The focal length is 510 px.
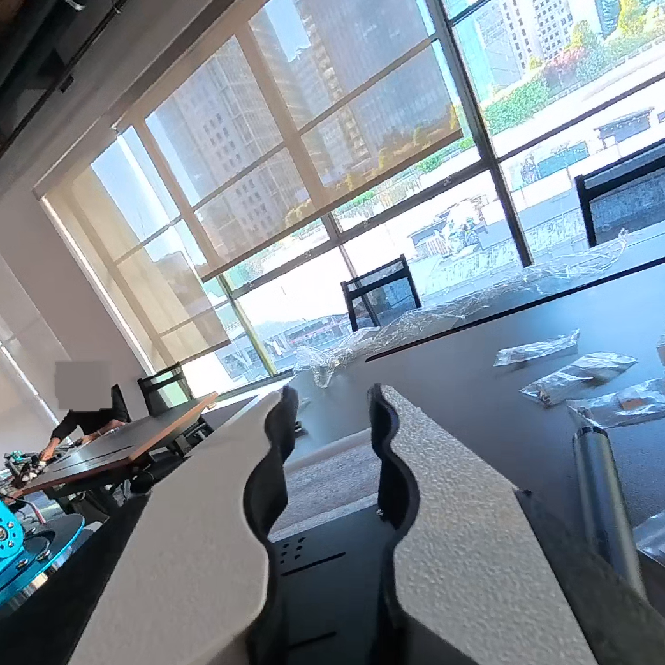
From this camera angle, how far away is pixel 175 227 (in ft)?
15.593

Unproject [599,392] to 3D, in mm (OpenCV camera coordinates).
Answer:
(160, 39, 305)

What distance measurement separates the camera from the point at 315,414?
0.549 metres

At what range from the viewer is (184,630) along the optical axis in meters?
0.063

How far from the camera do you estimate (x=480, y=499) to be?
0.287ft

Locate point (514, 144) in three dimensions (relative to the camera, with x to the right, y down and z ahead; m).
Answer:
(1.122, -1.097, 3.443)

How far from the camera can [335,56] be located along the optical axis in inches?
146.97

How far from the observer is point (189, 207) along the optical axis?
463.7 centimetres

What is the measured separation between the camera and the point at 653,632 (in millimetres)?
62

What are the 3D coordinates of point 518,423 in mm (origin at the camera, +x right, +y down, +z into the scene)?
(117, 59, 315)

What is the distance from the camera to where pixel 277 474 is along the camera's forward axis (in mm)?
105

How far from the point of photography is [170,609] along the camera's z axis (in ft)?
0.217
